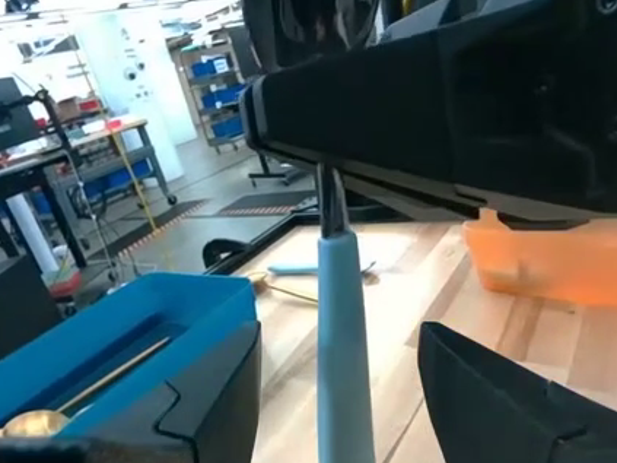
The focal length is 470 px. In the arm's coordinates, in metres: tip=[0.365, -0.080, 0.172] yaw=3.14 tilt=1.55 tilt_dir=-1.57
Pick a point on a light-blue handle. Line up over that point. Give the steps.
Light-blue handle: pixel (344, 374)
Spot straight below the gripper: (342, 340)
Error right in the image ≈ -0.001 m
Error up in the image ≈ -0.004 m
Image right, in the arm's axes = (cos(yaw), sin(yaw)) = (cos(3.14), sin(3.14)) = (-1.000, 0.002)
Image up, in the arm's axes = (-sin(yaw), cos(yaw)) = (-0.002, -1.000)
Move = error right × image right + error up × image up = -0.001 × (-1.000, 0.002) + (-0.004) × (-0.002, -1.000) = (0.001, 0.004) m
Target = tip + move = (0.365, -0.080) + (0.001, 0.004) = (0.366, -0.076) m
Distance to move = √(0.001² + 0.004²) = 0.004 m
Lined up before the move (within 0.02 m)? 0.004 < 0.02, so yes
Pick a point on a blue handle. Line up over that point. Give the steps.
Blue handle: pixel (336, 276)
Spot straight below the gripper: (342, 340)
Error right in the image ≈ 0.001 m
Error up in the image ≈ -0.003 m
Image right, in the arm's axes = (cos(yaw), sin(yaw)) = (cos(3.14), sin(3.14)) = (-1.000, 0.002)
Image up, in the arm's axes = (-sin(yaw), cos(yaw)) = (-0.002, -1.000)
Move = error right × image right + error up × image up = 0.001 × (-1.000, 0.002) + (-0.003) × (-0.002, -1.000) = (-0.001, 0.003) m
Target = tip + move = (0.365, -0.080) + (-0.001, 0.003) = (0.364, -0.077) m
Distance to move = √((-0.001)² + 0.003²) = 0.003 m
Lined up before the move (within 0.02 m)? 0.003 < 0.02, so yes
